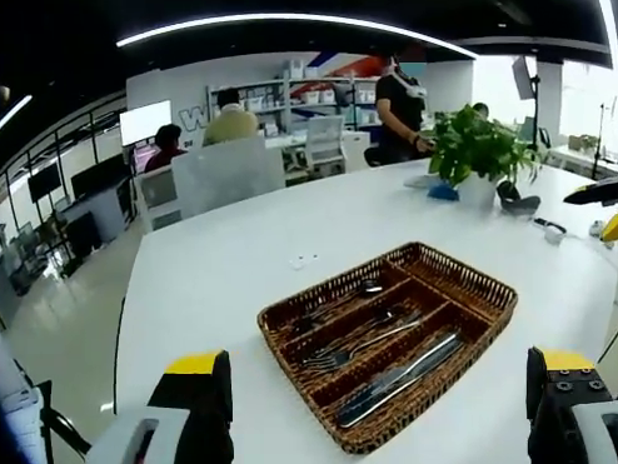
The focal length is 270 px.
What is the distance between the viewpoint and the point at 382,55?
4822mm

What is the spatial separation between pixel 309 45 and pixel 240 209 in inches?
187.81

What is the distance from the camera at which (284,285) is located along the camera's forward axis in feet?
1.739

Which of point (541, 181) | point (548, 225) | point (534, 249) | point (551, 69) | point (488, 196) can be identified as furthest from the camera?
point (551, 69)

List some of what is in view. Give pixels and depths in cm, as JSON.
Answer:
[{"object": "smooth white bench", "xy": [244, 272], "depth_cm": 59.5}]

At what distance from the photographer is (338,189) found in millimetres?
1057

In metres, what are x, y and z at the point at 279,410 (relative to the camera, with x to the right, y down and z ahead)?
(-0.051, 0.225, 0.284)

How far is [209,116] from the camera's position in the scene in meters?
4.315

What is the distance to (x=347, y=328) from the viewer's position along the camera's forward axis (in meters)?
0.378

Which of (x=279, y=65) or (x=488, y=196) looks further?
(x=279, y=65)

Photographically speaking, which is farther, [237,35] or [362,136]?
[237,35]

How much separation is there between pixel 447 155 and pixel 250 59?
4875mm

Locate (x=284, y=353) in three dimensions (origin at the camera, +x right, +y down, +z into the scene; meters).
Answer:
(-0.039, 0.162, 0.333)

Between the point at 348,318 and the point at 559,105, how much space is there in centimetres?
570.7

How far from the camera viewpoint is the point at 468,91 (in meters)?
4.391

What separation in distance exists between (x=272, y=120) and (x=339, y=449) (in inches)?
206.27

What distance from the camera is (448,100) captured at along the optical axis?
16.167ft

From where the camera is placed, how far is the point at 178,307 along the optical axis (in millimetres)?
507
